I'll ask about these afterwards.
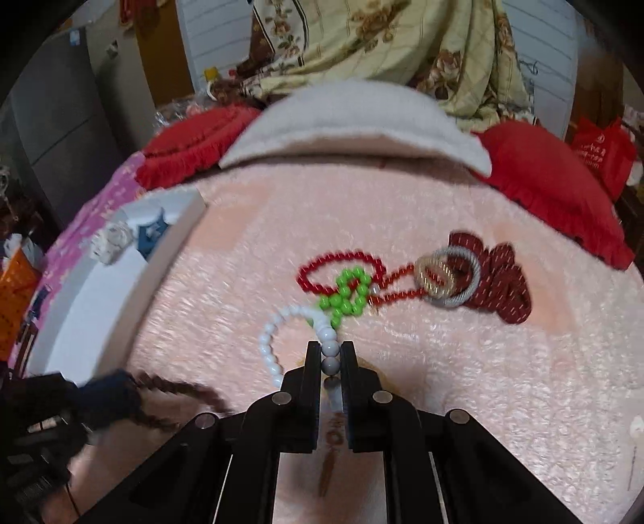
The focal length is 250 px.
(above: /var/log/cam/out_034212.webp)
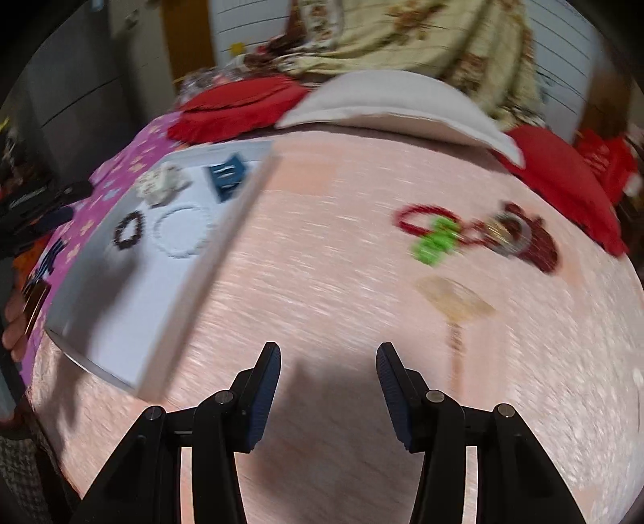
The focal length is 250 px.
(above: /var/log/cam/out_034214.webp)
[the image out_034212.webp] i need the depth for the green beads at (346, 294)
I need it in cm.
19.4
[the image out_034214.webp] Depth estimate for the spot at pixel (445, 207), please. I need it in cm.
25.8
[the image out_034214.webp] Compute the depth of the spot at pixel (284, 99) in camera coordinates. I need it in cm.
37.0
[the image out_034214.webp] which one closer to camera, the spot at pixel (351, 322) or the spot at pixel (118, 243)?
spot at pixel (351, 322)
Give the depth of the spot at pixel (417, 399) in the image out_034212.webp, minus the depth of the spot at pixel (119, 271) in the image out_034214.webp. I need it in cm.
-6.2
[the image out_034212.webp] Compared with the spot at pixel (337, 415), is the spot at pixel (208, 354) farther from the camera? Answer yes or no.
Yes
